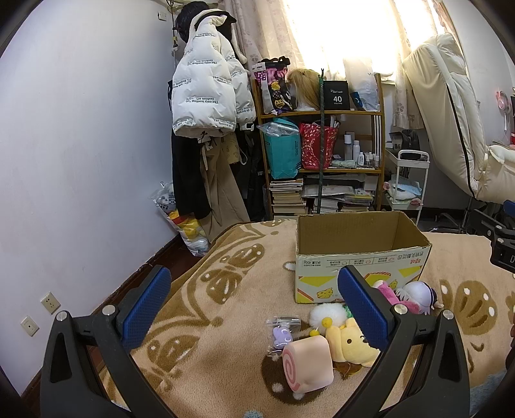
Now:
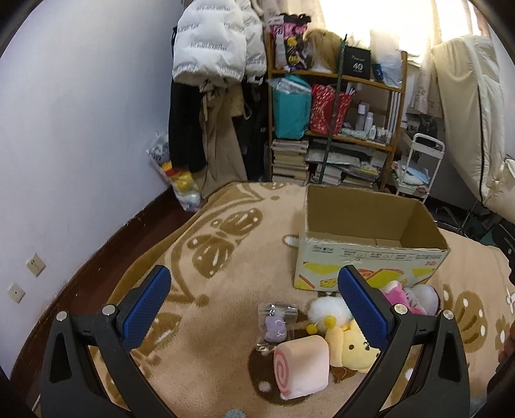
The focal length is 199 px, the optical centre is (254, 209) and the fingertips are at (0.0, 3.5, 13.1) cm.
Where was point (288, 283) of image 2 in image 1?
[290, 300]
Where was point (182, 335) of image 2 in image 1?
[201, 350]
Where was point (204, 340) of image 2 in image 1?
[221, 352]
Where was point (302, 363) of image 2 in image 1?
[306, 358]
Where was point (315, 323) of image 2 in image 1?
[316, 328]
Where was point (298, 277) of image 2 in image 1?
[297, 292]
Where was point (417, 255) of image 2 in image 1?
[399, 256]
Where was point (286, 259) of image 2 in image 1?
[288, 281]
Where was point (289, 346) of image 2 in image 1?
[293, 345]
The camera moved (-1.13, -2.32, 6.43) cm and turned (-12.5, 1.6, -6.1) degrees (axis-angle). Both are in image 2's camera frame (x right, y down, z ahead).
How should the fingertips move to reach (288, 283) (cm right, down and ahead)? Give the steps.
In image 1: (290, 300)
Lens distortion: too large to triangulate
Depth by eye ~ 30.2 cm
Right of the camera ~ 5.4 cm
Down from the camera ~ 11.9 cm
Offset = (right, down, depth) - fingertips = (5.4, 11.9, 30.2) - (0.0, 3.5, 13.1) = (5.4, 8.4, 17.1) cm
Would the fingertips close on that exact spot? no
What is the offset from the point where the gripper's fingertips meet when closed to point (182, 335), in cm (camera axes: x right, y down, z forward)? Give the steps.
In image 1: (201, 350)
Lens distortion: too large to triangulate
Depth by eye ~ 22.9 cm
Right of the camera ~ -10.3 cm
Down from the camera ~ 17.9 cm
Offset = (right, down, depth) - fingertips = (-10.3, 17.9, 22.9) - (0.0, 3.5, 13.1) = (-10.3, 14.4, 9.8) cm
Would the fingertips close on that exact spot? no
